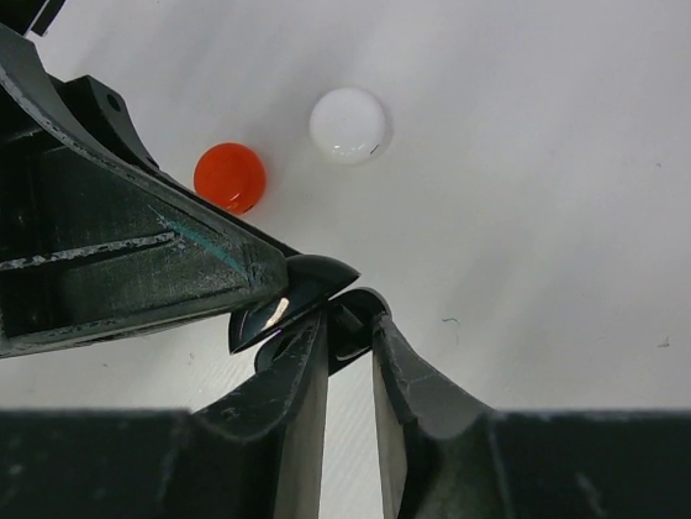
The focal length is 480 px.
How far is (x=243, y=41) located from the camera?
13.70 inches

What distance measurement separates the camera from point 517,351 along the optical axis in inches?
11.47

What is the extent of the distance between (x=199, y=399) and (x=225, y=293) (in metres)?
0.22

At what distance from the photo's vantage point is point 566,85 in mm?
300

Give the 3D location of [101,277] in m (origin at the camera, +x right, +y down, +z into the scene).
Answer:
(-0.072, 0.005, 0.143)

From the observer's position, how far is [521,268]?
29.5 cm

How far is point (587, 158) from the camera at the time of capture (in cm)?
29.4

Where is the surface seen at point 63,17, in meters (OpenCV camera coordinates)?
(-0.220, -0.188, 0.381)

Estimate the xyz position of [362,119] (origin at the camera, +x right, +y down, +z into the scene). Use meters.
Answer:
(0.011, -0.088, 0.306)

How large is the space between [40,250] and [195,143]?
0.22m

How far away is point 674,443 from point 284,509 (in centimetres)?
4.7

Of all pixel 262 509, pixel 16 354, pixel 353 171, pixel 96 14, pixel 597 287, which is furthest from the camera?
pixel 96 14

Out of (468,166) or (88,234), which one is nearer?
(88,234)

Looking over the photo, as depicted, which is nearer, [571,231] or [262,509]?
[262,509]

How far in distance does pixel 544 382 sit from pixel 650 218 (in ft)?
0.39

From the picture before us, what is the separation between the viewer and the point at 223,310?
0.14m

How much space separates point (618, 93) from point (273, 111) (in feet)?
0.73

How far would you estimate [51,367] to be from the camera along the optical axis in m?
0.35

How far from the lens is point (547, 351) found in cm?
28.8

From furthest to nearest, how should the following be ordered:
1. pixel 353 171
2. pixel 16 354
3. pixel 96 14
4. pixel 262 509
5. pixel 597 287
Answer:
pixel 96 14 → pixel 353 171 → pixel 597 287 → pixel 16 354 → pixel 262 509

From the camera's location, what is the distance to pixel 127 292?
0.14m

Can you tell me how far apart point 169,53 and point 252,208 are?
137 millimetres
